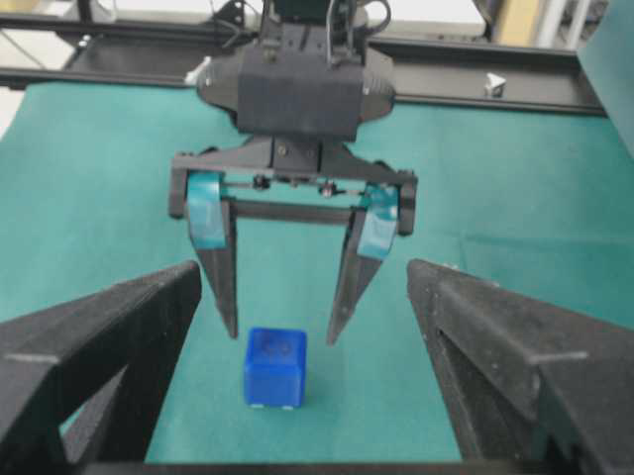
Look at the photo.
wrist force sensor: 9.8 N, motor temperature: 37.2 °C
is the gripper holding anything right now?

no, its fingers are open and it isn't holding anything.

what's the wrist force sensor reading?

the wrist force sensor reads 9.8 N.

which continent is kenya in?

kenya is in africa.

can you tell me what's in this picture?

a black robot gripper with teal tape on its fingers is over a green surface with a small blue block on it, with black frame rails along the far edge.

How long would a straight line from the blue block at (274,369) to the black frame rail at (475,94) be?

Straight line: 504 mm.

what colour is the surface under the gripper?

teal green

